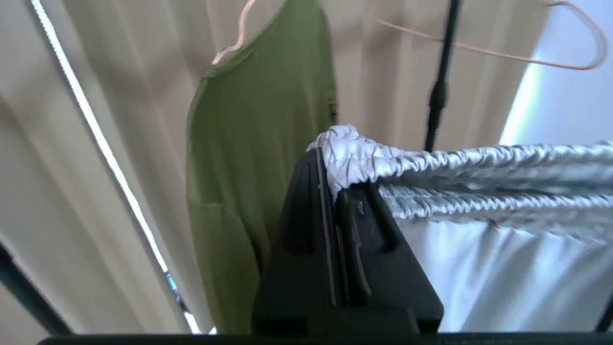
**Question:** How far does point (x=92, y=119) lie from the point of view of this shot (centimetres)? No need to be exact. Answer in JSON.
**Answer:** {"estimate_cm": 53}

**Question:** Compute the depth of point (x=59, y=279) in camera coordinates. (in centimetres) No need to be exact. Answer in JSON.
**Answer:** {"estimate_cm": 66}

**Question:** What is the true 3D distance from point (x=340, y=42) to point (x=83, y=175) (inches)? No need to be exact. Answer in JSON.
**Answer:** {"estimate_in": 22}

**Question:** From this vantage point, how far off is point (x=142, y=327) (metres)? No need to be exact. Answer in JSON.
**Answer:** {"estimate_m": 0.84}

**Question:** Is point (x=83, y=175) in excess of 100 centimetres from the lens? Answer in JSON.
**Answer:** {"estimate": false}

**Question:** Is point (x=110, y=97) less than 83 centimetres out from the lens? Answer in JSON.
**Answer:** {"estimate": true}

